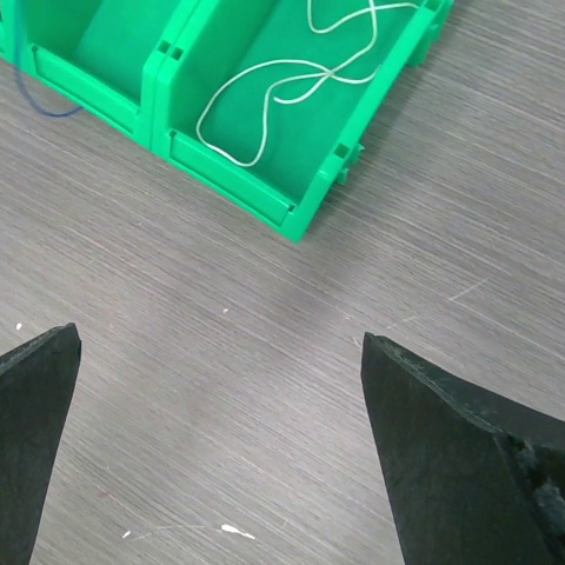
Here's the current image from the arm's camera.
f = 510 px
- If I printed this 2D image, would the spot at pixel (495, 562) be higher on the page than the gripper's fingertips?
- no
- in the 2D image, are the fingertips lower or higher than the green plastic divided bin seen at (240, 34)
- lower
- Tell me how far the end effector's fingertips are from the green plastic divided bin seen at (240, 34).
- 27.0 cm
